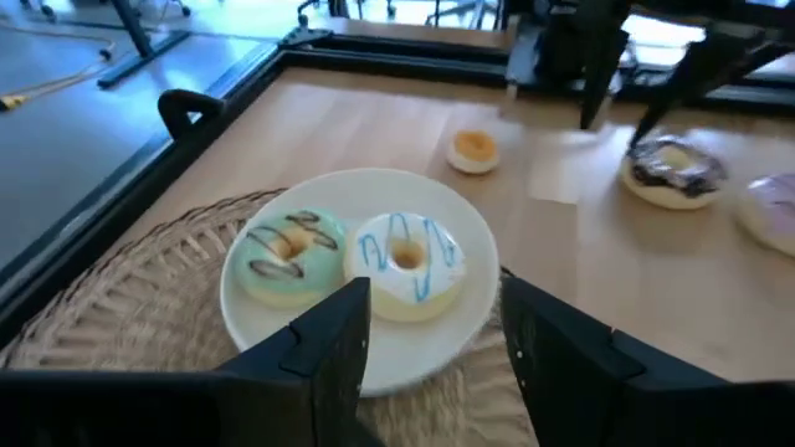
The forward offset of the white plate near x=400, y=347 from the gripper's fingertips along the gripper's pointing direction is five inches.
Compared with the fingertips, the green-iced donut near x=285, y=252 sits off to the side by four inches to the left.
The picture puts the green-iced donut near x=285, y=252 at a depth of eleven inches.
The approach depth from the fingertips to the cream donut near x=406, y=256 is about six inches.
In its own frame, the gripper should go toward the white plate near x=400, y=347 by zero inches to the left and four inches down.
